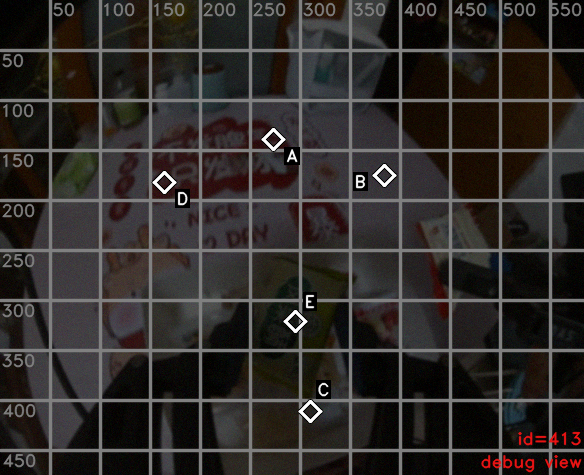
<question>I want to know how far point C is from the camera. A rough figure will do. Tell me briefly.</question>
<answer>I'd say 226 millimeters.</answer>
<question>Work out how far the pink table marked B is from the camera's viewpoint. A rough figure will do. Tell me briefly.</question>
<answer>490 millimeters or so.</answer>
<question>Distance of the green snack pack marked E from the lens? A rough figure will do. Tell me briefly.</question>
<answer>Approximately 109 millimeters.</answer>
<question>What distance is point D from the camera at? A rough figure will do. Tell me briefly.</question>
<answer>Roughly 388 millimeters from the viewpoint.</answer>
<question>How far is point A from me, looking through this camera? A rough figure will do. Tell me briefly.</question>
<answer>495 millimeters, roughly.</answer>
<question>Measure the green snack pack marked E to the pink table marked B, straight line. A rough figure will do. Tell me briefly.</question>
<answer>I get 489 millimeters.</answer>
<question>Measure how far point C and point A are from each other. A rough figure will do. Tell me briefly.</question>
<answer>I'd say 540 millimeters.</answer>
